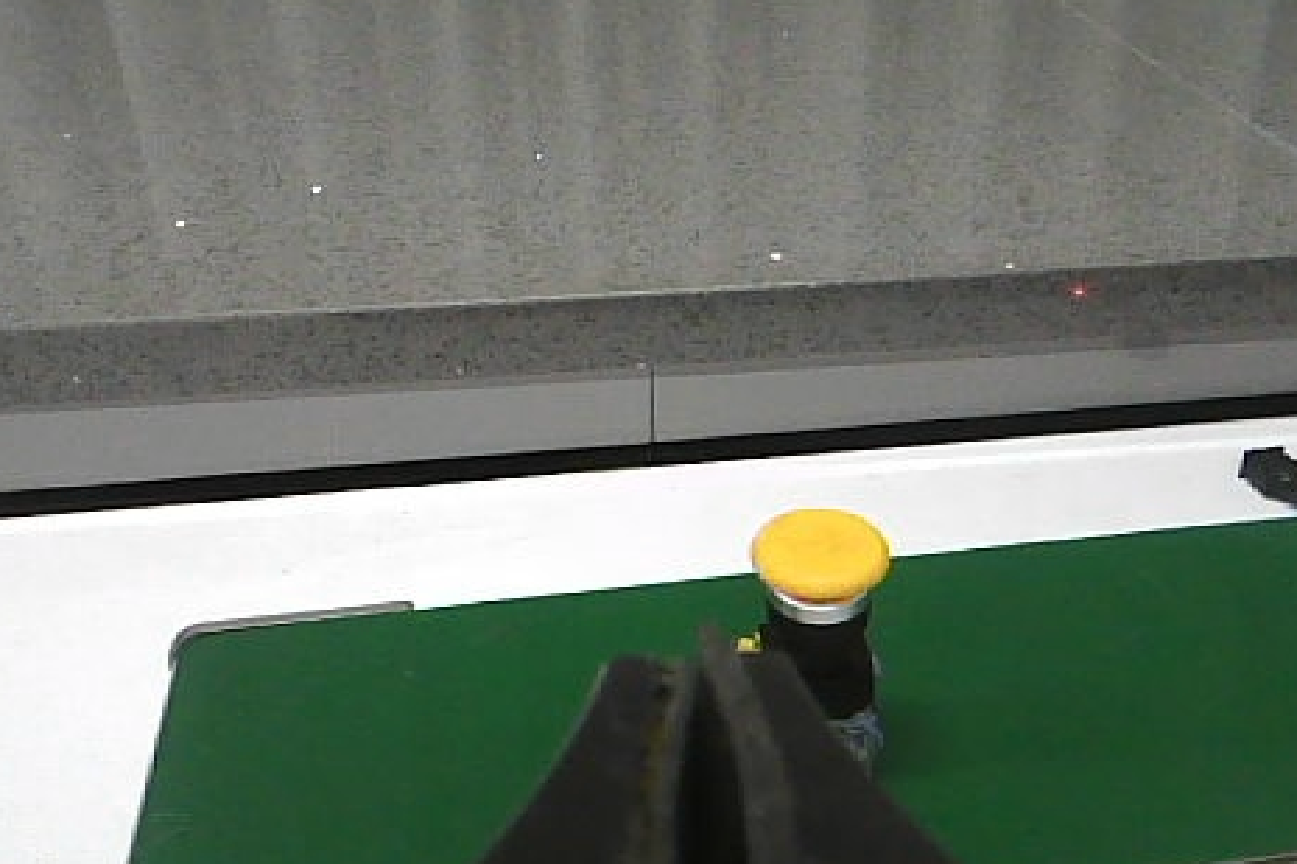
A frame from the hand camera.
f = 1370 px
[INFO] width of the yellow button at column 812, row 555: 35 millimetres
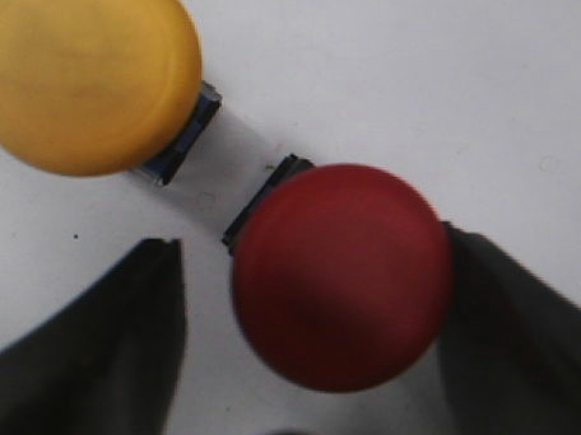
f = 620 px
[INFO] width of the red button at column 344, row 275: 38 millimetres
